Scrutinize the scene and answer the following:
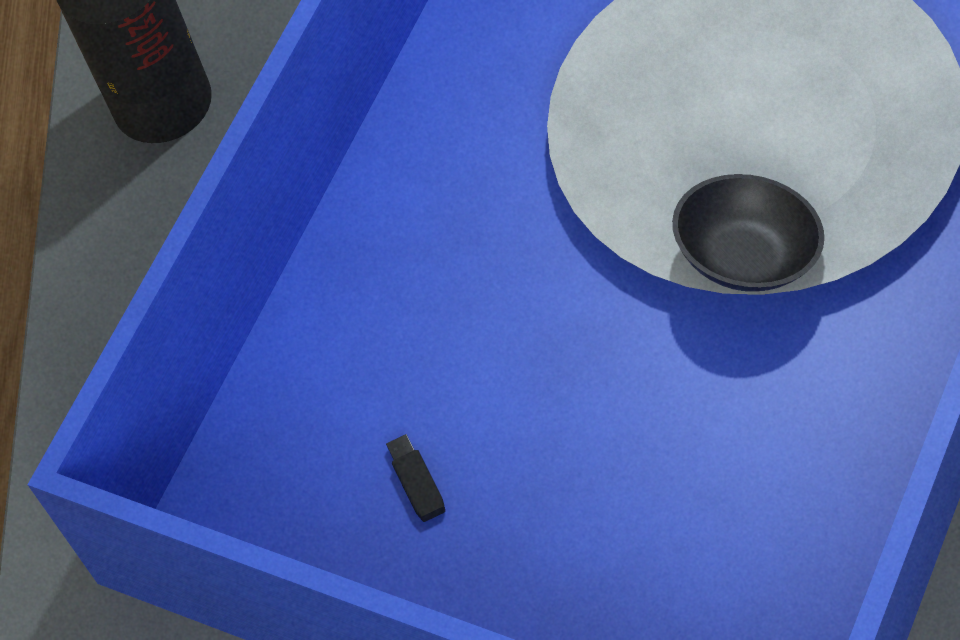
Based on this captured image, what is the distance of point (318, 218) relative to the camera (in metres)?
1.30

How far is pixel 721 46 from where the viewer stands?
1.32 metres

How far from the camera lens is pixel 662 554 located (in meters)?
1.17

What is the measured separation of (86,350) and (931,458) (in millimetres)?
486

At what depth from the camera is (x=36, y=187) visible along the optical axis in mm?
2249

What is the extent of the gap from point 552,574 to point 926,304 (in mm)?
246

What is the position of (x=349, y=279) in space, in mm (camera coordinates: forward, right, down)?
(1279, -72, -22)

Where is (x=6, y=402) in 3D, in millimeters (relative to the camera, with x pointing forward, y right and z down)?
(2132, -436, 76)

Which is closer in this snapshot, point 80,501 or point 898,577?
point 898,577

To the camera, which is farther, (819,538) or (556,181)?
(556,181)

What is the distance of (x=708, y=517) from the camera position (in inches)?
46.39

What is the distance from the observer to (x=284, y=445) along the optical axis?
4.046ft

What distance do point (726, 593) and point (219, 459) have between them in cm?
28.0

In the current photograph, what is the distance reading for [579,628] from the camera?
1.16 m

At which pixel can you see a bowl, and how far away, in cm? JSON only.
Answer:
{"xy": [748, 232], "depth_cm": 124.0}

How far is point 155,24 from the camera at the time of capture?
4.157 ft

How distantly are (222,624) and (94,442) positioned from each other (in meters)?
0.12

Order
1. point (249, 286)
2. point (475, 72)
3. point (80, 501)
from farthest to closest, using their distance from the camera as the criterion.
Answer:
point (475, 72) → point (249, 286) → point (80, 501)
